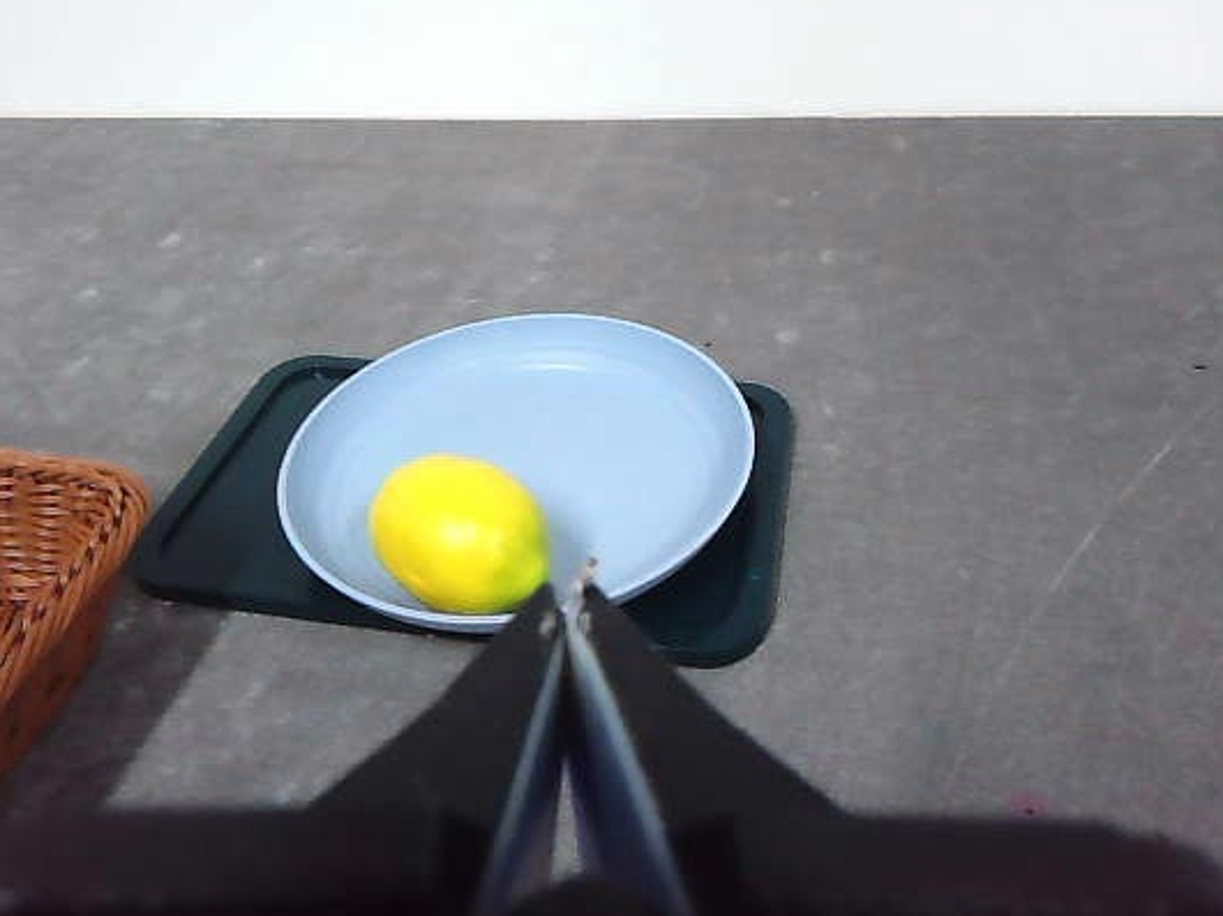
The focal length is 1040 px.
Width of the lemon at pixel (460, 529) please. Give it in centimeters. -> 6.5 cm
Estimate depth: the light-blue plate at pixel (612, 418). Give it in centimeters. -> 47.8 cm
